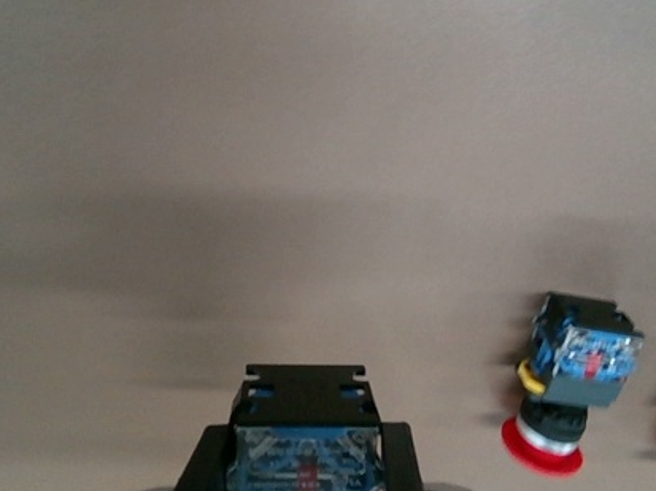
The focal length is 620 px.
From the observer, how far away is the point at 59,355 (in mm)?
281

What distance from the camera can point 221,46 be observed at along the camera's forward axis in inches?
8.52

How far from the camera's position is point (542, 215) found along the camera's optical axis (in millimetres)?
248

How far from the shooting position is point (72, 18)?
21.2cm

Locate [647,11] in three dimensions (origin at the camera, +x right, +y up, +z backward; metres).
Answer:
(0.113, 0.082, -0.210)

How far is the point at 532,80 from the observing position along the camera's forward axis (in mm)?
222

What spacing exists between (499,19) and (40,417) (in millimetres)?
269

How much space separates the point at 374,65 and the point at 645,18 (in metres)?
0.098

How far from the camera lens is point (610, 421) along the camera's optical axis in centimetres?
30.2

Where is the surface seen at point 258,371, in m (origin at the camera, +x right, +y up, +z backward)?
(-0.018, -0.033, -0.161)

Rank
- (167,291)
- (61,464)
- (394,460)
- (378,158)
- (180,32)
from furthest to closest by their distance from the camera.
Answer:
(61,464)
(167,291)
(378,158)
(180,32)
(394,460)

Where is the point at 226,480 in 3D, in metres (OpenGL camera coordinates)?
(-0.024, -0.056, -0.148)

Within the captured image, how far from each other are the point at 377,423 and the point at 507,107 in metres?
0.139

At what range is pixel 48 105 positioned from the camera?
227mm

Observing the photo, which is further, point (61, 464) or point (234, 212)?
point (61, 464)

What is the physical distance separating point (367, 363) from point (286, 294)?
5.2 cm

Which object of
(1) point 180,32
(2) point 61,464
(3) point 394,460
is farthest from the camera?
(2) point 61,464

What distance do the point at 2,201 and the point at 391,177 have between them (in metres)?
0.154

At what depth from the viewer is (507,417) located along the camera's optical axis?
0.983 feet

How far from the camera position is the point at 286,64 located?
0.719 feet

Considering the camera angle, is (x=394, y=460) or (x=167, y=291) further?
(x=167, y=291)

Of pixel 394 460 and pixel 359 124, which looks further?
pixel 359 124
